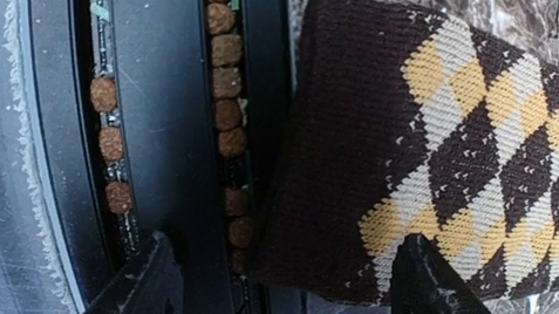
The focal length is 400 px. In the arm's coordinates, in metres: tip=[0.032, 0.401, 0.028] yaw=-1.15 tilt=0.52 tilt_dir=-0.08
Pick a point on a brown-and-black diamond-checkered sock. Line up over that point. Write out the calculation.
Brown-and-black diamond-checkered sock: at (436, 131)
Going straight down, the gripper lands at: (272, 231)
Offset right in the image ~ 0.042 m
Offset up in the image ~ 0.023 m
Image right, in the arm's axes = (cos(yaw), sin(yaw)) = (cos(-1.15), sin(-1.15)) = (0.408, -0.913)
Image up, in the arm's axes = (-sin(yaw), cos(yaw)) = (0.913, 0.408)
Move = offset right * image right + offset up * image up = 0.042 * (0.408, -0.913) + 0.023 * (0.913, 0.408) = (0.038, -0.029) m
Goal = tip + move = (0.032, 0.401) + (0.038, -0.029) = (0.070, 0.372) m
Length of the move = sqrt(0.038**2 + (-0.029)**2) = 0.048 m
Lined up to begin with (within 0.02 m)? 0.048 >= 0.02, so no
